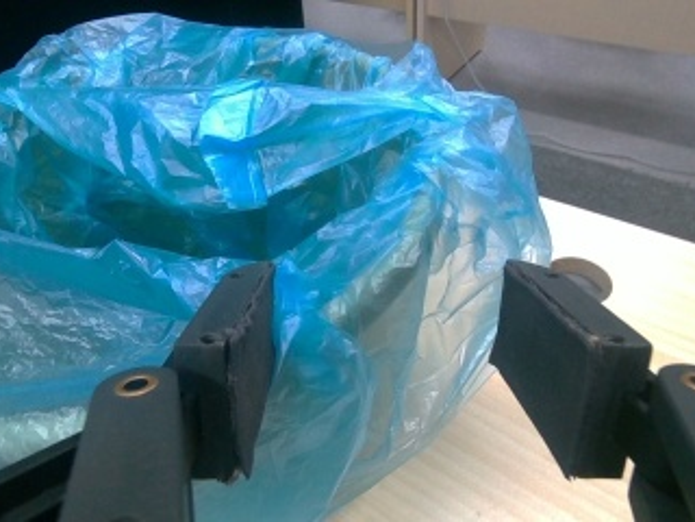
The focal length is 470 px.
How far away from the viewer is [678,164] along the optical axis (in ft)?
4.74

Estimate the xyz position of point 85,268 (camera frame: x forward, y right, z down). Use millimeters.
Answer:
(169, -94, 3)

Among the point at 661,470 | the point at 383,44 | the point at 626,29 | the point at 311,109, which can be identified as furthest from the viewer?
the point at 383,44

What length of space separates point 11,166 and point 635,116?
6.219ft

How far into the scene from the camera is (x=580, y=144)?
154.6 centimetres

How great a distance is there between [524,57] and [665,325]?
6.394 ft

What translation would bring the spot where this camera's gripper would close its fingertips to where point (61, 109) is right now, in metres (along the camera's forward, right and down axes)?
(0.100, -0.138, -0.075)

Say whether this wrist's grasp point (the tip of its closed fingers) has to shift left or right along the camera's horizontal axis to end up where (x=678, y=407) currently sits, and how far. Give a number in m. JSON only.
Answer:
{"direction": "right", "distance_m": 0.034}

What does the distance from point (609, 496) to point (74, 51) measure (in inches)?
14.71

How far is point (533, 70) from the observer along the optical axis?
1902 millimetres

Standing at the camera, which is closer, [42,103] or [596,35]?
[42,103]

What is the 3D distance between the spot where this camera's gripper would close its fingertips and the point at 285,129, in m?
0.11

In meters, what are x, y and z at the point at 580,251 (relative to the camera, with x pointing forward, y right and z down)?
(0.388, 0.192, -0.008)

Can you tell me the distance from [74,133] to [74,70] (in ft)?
0.15

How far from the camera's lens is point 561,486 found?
26.8 centimetres

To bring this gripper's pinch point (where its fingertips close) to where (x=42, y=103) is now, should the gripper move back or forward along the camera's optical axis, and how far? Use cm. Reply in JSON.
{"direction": "forward", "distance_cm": 10.0}

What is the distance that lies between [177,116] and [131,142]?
2.3 cm

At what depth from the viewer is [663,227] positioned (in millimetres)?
1268

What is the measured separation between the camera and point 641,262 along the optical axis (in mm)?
375

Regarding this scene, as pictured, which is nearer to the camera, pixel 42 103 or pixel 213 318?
pixel 213 318

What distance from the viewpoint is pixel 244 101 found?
20.3cm

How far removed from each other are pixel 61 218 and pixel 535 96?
186.4 cm

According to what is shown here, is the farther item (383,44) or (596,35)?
(383,44)

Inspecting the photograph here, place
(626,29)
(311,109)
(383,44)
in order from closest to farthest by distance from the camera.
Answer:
(311,109), (626,29), (383,44)

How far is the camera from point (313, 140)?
0.629 ft

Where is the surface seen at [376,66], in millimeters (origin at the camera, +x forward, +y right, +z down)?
(215, 13, -89)

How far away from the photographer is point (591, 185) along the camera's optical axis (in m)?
1.40
